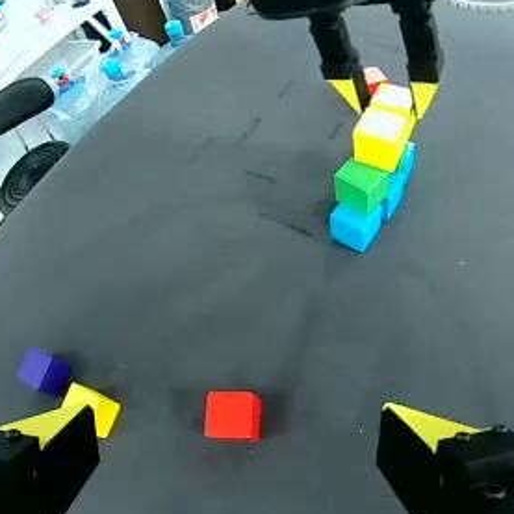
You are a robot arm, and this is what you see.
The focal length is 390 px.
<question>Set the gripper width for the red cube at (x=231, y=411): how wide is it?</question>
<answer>3.4 cm.</answer>
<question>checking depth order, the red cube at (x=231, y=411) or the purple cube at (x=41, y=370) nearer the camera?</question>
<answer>The red cube.</answer>
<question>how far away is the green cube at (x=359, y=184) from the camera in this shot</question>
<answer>25.8 cm.</answer>
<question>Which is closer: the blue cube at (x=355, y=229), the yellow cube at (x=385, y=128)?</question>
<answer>The yellow cube.</answer>
